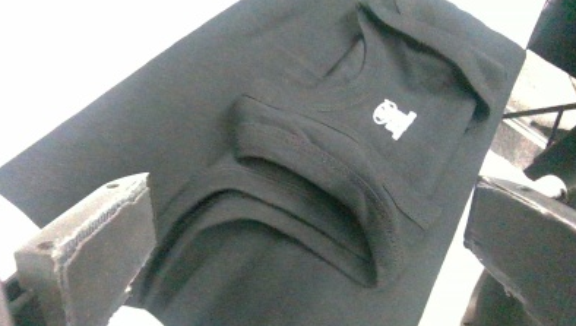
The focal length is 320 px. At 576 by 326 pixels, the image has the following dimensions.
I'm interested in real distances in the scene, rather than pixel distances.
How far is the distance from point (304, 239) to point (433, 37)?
7.01 inches

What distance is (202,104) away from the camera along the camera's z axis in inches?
7.77

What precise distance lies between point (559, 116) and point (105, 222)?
127.6cm

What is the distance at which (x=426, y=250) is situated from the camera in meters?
0.190

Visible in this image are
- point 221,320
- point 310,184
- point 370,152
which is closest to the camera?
point 221,320

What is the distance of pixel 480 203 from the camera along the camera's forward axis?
0.081 metres

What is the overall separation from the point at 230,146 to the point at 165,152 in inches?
1.43

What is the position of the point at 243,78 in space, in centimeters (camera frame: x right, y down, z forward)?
(-3.0, -5.7, 21.4)

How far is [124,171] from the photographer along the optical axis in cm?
16.9

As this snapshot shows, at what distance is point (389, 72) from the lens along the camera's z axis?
23.5cm

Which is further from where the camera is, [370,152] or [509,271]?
[370,152]

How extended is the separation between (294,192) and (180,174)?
0.211 feet

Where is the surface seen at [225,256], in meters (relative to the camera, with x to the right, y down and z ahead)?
(-0.032, 0.048, 0.162)

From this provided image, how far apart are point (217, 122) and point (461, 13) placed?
26.6cm

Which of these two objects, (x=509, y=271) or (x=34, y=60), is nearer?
(x=509, y=271)

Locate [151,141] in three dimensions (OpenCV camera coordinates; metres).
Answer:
(-0.078, -0.013, 0.180)

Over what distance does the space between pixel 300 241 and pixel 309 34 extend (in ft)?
0.527

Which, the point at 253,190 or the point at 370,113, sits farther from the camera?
the point at 370,113

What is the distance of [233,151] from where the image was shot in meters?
0.175

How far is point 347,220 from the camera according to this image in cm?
17.7

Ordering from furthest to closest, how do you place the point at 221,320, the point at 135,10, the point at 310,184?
the point at 135,10, the point at 310,184, the point at 221,320

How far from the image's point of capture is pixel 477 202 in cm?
8.2

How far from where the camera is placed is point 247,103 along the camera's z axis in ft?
0.571
